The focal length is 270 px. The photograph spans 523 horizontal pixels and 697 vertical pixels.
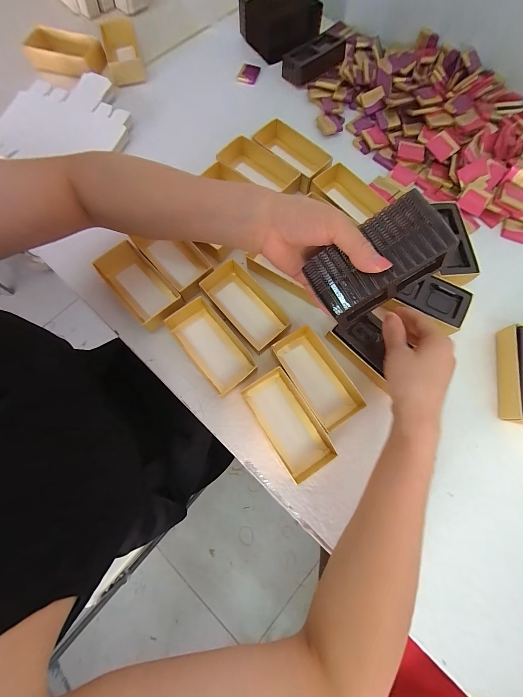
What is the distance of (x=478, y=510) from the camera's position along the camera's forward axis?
0.985 ft

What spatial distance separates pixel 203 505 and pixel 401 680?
0.677m

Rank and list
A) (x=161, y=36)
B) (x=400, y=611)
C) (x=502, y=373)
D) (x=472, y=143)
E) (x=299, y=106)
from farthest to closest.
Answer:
(x=161, y=36) → (x=299, y=106) → (x=472, y=143) → (x=502, y=373) → (x=400, y=611)

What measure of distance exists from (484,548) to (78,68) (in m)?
0.883

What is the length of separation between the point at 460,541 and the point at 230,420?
0.283 m

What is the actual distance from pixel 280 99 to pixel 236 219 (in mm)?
415

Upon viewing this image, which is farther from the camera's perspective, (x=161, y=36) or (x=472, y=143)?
(x=161, y=36)

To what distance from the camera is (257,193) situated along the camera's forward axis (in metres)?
0.237

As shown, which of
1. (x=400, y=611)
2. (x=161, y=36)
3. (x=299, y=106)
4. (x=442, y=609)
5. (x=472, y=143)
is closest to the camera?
(x=400, y=611)

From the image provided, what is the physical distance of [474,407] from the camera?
12.58 inches

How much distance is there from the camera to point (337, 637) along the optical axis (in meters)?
0.199

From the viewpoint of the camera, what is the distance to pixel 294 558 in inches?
35.10

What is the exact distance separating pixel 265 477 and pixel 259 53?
726mm

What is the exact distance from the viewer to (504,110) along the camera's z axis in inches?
16.92

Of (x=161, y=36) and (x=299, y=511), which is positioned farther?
(x=161, y=36)

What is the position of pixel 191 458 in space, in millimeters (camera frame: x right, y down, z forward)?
(-130, 203, 503)

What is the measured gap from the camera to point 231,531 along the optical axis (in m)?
0.928

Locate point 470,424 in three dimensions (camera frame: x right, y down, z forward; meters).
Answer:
(0.244, 0.090, 0.316)

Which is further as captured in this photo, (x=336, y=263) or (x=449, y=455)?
(x=449, y=455)

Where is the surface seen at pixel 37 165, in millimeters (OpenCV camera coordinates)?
(-211, -171, 257)

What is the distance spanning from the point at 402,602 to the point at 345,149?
0.584 m

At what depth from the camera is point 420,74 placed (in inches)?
18.12

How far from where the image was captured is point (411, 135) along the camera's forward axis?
0.434 metres
